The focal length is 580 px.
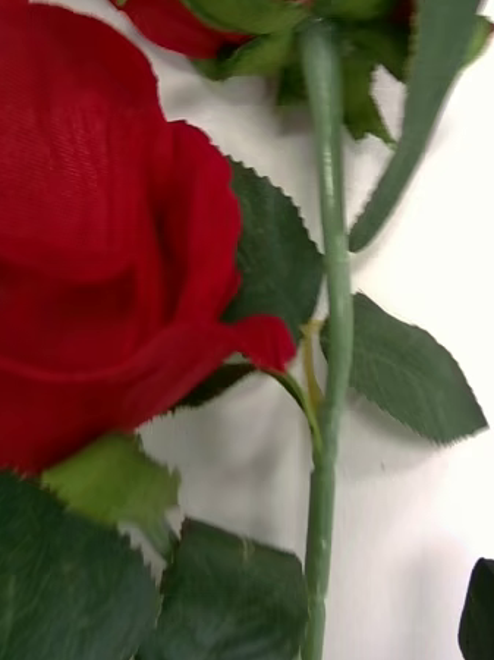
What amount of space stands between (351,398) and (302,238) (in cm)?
4.2

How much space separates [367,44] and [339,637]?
135 mm

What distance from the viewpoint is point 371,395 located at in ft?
0.460

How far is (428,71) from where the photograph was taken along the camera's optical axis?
0.107m

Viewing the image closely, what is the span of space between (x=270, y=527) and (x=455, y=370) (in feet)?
0.203

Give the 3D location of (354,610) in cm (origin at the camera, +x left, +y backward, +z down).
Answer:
(-2.5, -14.3, 6.7)

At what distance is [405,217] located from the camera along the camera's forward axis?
155 millimetres

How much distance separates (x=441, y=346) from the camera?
152 millimetres

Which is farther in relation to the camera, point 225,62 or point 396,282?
point 396,282

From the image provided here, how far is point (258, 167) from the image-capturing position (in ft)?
0.456

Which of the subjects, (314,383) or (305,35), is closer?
(305,35)

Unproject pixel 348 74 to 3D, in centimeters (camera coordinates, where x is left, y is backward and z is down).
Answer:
(-2.3, -12.9, -5.9)

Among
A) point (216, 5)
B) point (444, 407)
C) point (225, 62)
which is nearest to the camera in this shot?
point (216, 5)

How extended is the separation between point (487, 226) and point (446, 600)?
10.1 cm

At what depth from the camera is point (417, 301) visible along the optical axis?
0.509 ft

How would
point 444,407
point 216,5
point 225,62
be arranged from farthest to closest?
point 444,407, point 225,62, point 216,5

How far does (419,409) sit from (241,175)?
7.2 cm

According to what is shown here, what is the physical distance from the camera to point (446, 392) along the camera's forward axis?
15.0cm

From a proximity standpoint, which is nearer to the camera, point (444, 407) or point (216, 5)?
point (216, 5)

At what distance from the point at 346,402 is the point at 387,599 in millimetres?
49

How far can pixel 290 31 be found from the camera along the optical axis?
118 millimetres

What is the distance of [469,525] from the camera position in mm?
158

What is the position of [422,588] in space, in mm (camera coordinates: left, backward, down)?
(-44, -151, 65)
